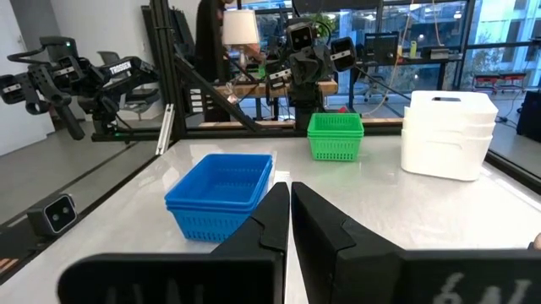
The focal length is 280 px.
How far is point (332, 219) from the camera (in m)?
0.073
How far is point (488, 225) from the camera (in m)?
0.372
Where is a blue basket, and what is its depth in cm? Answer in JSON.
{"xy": [199, 210], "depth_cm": 34.0}
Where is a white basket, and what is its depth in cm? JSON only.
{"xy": [444, 156], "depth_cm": 49.4}
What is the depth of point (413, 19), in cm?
335.6
